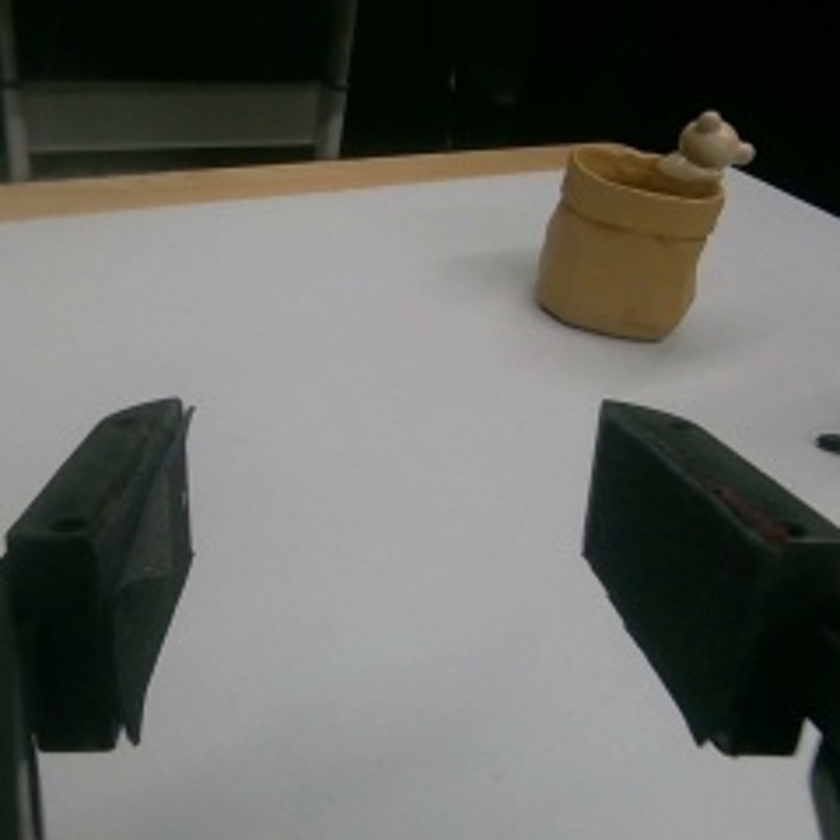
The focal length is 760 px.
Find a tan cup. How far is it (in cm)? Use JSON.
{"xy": [631, 229], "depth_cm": 36.0}
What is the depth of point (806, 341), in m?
0.423
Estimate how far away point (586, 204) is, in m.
0.365
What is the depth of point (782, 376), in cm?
38.9
